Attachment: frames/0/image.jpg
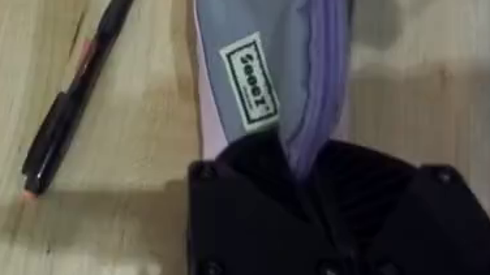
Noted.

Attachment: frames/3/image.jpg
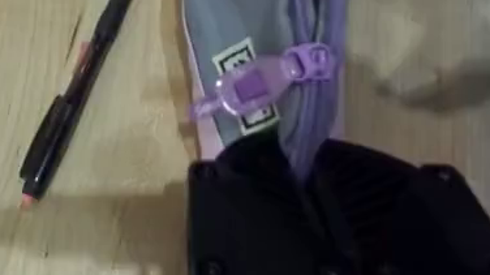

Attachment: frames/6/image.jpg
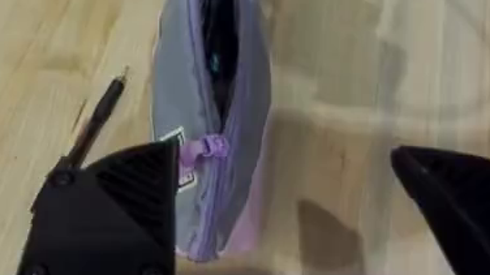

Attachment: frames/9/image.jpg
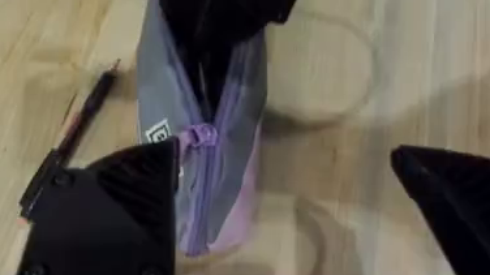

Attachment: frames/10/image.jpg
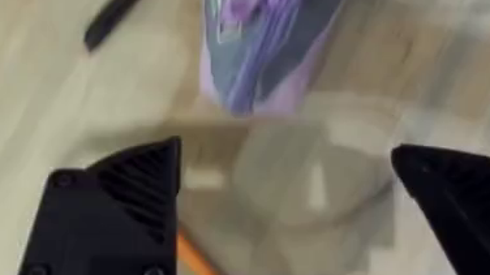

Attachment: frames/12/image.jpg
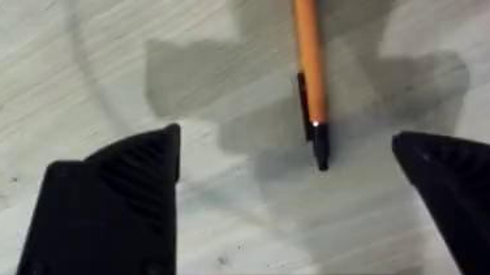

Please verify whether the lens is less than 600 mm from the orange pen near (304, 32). Yes
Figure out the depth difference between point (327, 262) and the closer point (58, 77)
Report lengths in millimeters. 46 mm
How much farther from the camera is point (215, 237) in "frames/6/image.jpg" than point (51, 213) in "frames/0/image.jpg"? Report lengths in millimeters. 73 mm
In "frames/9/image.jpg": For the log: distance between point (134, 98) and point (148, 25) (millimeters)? 95 mm
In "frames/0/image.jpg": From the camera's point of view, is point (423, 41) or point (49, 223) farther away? Point (423, 41)
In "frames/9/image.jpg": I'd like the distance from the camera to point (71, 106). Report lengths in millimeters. 359 mm
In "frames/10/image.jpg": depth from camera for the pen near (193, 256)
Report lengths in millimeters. 329 mm
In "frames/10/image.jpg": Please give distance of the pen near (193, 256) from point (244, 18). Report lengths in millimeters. 164 mm
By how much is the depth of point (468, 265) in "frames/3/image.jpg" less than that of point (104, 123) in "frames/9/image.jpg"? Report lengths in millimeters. 232 mm
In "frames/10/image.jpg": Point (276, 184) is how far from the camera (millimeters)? 346 mm
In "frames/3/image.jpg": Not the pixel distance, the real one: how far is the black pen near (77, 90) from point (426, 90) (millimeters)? 196 mm
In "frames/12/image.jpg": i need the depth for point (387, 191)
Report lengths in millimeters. 322 mm
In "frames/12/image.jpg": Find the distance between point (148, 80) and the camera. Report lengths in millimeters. 296 mm
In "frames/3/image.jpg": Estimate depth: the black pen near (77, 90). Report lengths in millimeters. 241 mm
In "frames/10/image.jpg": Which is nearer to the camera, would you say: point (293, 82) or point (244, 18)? Point (244, 18)
